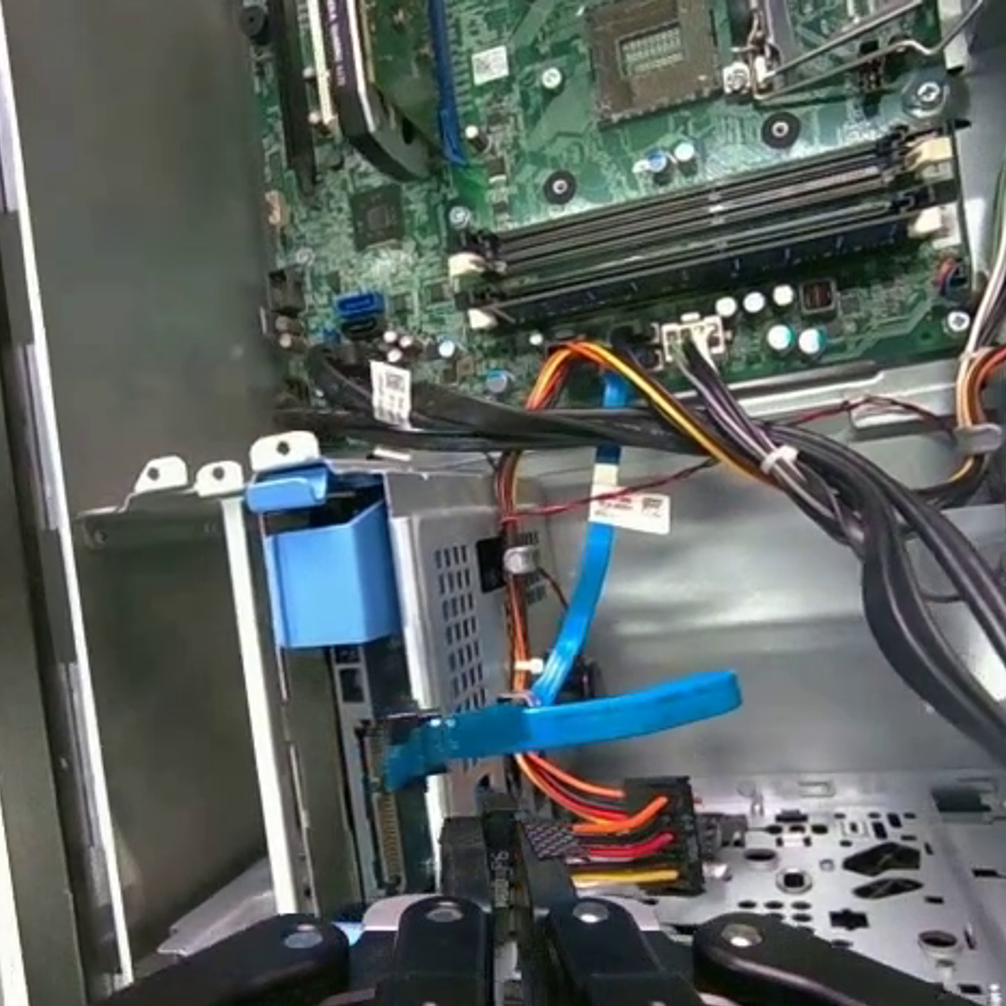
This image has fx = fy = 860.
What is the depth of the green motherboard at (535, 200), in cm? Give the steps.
Physical size ~ 24.5 cm
Edge pixels: (268, 200), (957, 200)
Size in the image = 957 - 268 = 689 px
Distance from the camera = focal length * physical size / size in the image = 860 * 24.5 / 689 = 30.6 cm
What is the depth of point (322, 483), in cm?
19.0
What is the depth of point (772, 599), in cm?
30.9
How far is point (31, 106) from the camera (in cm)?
21.1
